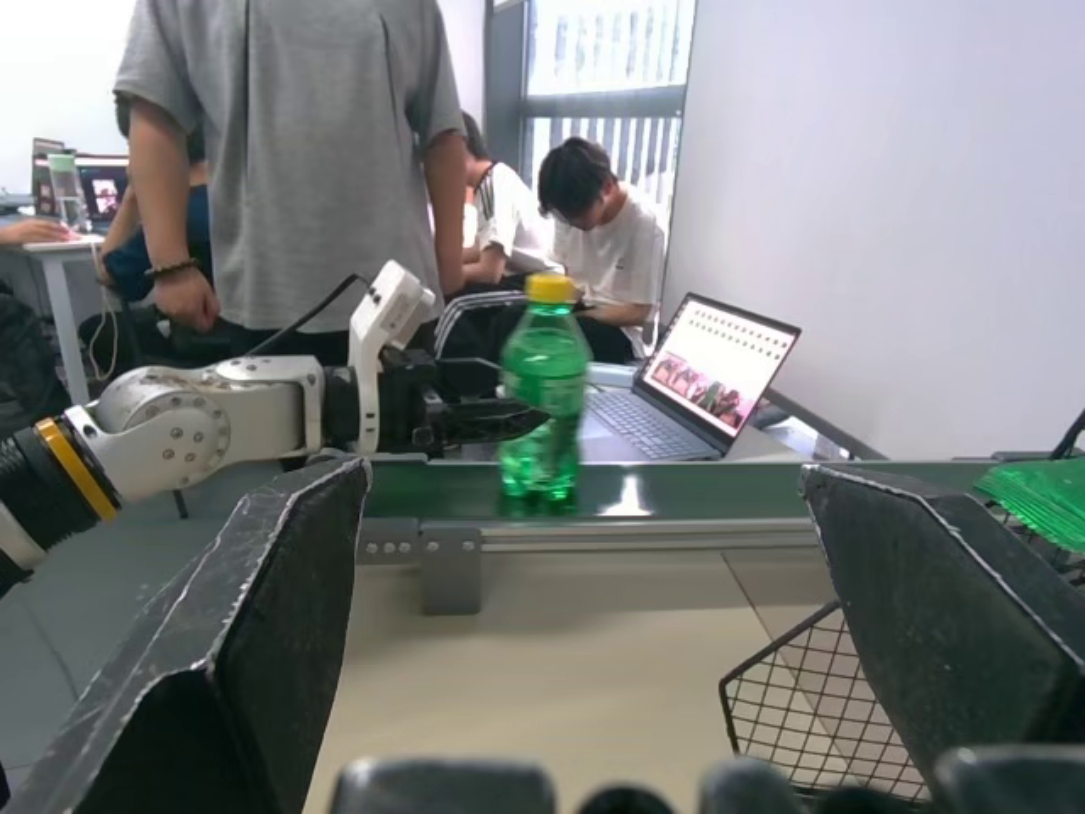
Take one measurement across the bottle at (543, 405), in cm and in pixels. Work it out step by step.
Real size ≈ 15.5 cm
Edge pixels: (541, 495), (548, 275)
Apparent size = √((548 - 541)² + (495 - 275)²) = 220 px
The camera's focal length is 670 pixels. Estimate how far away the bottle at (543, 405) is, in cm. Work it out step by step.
Distance from the camera = focal length × real size / apparent size = 670 × 15.5 / 220 = 47.2 cm
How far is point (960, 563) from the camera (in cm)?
6.9
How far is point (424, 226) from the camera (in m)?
1.101
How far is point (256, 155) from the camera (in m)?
0.987
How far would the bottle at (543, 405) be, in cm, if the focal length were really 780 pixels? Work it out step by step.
Distance from the camera = focal length × real size / apparent size = 780 × 15.5 / 220 = 55.0 cm
